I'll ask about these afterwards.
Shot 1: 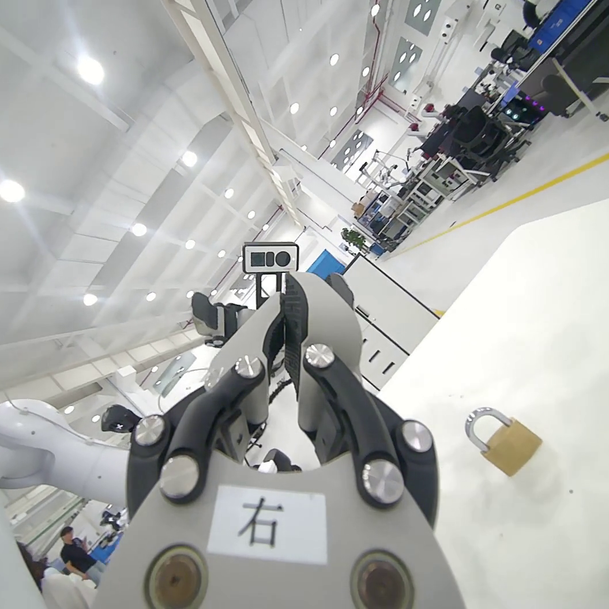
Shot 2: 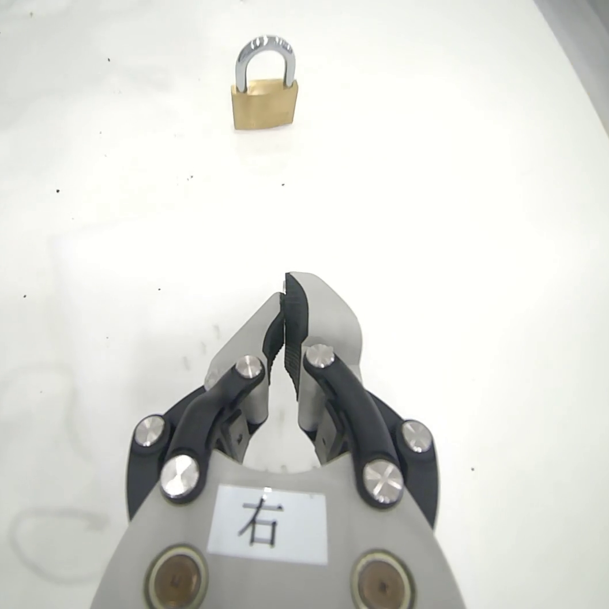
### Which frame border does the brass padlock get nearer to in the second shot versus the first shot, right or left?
left

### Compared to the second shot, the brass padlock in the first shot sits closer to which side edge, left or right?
right

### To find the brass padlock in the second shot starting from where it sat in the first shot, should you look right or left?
left

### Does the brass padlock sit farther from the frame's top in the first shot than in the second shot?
yes

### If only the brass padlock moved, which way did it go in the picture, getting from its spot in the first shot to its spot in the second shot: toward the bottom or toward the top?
toward the top

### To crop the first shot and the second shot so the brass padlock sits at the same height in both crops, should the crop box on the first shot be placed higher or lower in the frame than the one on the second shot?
lower

